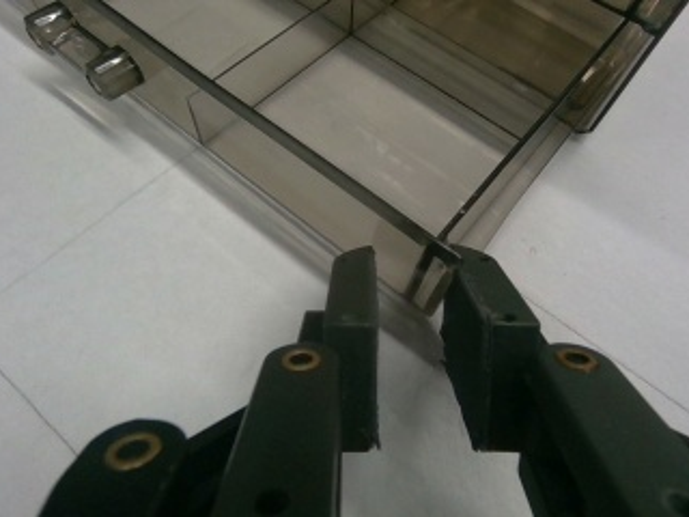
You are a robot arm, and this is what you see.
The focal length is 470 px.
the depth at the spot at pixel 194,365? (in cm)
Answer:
10.8 centimetres from the camera.
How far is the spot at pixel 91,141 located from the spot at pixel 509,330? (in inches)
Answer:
It comes to 4.9 inches.
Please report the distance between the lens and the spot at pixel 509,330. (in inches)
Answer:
Approximately 2.6 inches.
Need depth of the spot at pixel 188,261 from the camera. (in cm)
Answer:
Roughly 11.9 centimetres.
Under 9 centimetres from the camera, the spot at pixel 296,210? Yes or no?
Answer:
no
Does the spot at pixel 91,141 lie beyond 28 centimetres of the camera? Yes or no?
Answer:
no
